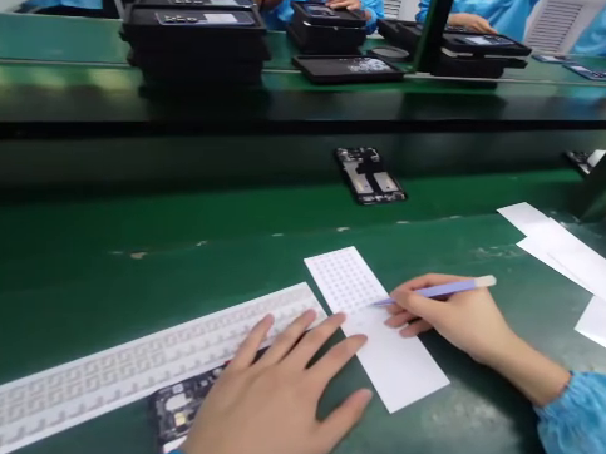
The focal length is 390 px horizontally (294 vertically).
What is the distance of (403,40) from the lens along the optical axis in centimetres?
97.2

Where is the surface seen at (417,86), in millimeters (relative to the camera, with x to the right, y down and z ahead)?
(300, -490, 942)

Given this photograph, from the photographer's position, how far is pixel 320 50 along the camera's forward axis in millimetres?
926

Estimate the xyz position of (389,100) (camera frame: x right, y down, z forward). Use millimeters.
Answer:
(238, -461, 1004)

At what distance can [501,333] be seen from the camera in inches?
13.28

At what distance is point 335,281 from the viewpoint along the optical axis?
1.459ft

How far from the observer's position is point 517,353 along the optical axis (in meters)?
0.325

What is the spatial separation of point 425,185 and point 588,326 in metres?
0.320

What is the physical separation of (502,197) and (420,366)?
0.341 meters

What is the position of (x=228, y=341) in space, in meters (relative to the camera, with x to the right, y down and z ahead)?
(-0.056, 0.127, 0.405)

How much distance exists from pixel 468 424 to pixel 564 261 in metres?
0.268

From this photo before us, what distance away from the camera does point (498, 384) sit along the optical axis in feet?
1.180

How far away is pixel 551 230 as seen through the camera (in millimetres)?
492

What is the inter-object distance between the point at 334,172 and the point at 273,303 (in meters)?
0.284

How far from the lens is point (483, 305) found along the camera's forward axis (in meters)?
0.351

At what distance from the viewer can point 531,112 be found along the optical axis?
114.5 cm

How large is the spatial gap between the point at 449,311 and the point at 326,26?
0.916m

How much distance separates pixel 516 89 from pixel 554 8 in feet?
6.870
